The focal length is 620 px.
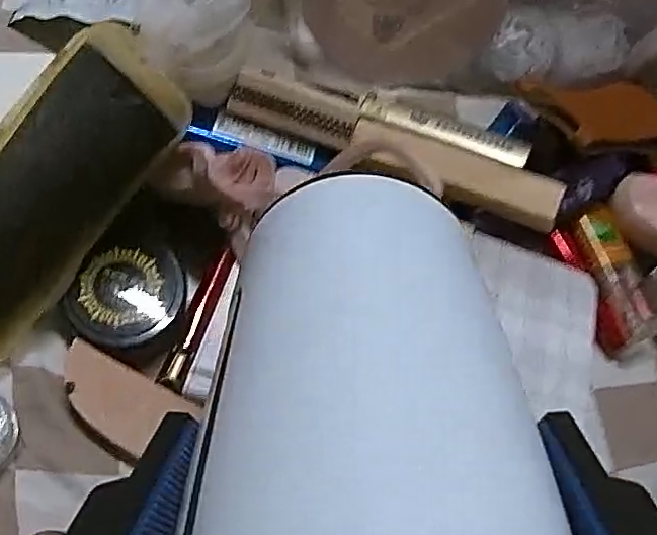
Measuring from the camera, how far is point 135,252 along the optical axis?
0.227 m

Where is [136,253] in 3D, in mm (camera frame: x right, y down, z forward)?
(-72, -5, 226)

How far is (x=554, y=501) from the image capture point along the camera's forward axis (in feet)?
0.279

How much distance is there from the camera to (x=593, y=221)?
272 millimetres

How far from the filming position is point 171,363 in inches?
8.56

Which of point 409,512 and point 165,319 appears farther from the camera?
point 165,319

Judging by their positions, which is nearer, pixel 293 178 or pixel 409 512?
pixel 409 512

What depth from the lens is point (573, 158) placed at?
0.282 meters

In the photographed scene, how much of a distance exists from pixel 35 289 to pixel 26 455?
6.0cm

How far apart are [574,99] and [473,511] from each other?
0.266m

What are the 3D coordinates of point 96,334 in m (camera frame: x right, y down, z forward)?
(-0.084, 0.024, 0.213)

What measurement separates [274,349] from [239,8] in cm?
18.4

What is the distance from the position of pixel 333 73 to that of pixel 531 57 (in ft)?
0.338

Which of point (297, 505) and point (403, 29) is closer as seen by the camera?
point (297, 505)

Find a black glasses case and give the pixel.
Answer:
[45, 198]

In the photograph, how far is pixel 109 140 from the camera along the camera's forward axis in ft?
0.625

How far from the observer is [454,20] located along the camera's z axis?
277 mm

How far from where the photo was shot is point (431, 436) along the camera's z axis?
85 millimetres
